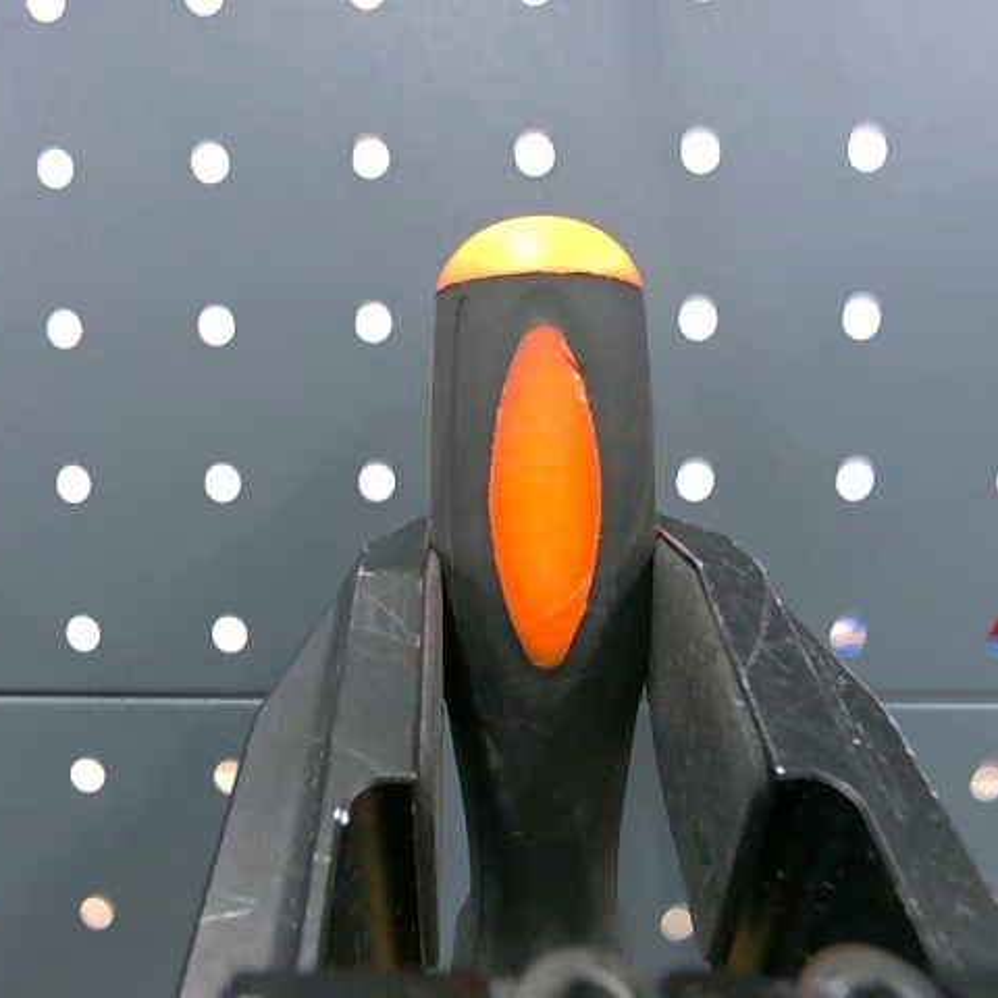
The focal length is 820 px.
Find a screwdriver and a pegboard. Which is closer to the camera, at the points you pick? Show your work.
Screwdriver: pixel (537, 477), depth ≈ 7.9 cm
Pegboard: pixel (119, 250), depth ≈ 13.6 cm
Depths: 7.9 < 13.6
Closer to the camera: screwdriver
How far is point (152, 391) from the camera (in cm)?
13.6
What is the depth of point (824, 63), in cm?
13.0
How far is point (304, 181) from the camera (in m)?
0.14
